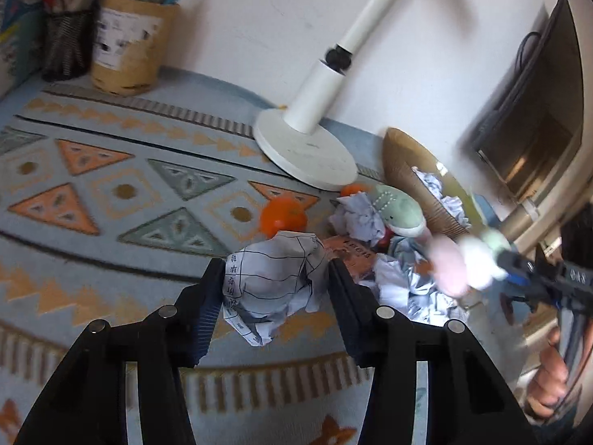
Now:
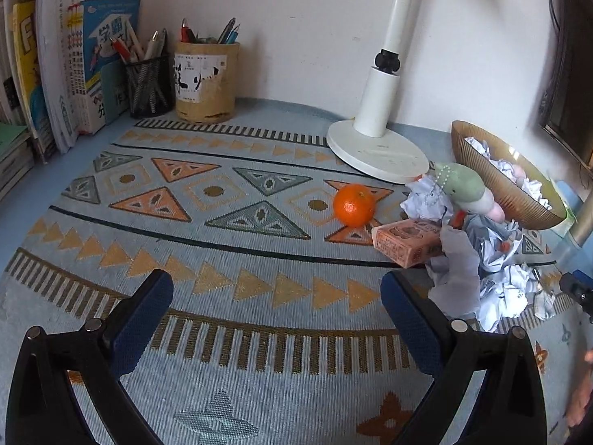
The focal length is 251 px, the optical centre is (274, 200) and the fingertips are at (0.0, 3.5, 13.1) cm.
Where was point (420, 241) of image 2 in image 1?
[353, 267]
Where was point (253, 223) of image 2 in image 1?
[171, 238]
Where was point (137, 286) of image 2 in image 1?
[51, 328]
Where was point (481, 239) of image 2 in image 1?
[409, 264]
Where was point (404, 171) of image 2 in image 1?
[332, 176]
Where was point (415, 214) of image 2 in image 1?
[344, 231]
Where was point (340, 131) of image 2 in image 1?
[270, 124]
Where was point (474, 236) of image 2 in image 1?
[402, 260]
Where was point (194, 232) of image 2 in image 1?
[104, 250]
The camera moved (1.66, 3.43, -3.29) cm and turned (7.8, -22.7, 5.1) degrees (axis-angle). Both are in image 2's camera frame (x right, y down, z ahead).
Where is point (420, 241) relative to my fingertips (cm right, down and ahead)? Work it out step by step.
Match in image 1: (353, 267)
Lens distortion: too large to triangulate
Estimated depth ≈ 16.6 cm
Right of the camera ≈ 11.1 cm
Down from the camera ≈ 3.1 cm
From the fingertips = (right, down, depth) - fingertips = (11.1, 3.1, 16.6) - (0.0, 3.5, 13.1) = (11.1, -0.4, 3.5) cm
Would the fingertips close on that exact spot? no
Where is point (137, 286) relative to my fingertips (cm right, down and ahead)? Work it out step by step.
Match in image 1: (51, 328)
Lens distortion: too large to triangulate
Estimated depth ≈ 14.5 cm
Right of the camera ≈ -9.3 cm
Down from the camera ≈ 5.9 cm
From the fingertips = (right, down, depth) - fingertips = (-9.3, 5.9, 14.5) - (0.0, 3.5, 13.1) = (-9.3, 2.4, 1.4) cm
Would the fingertips close on that exact spot? no
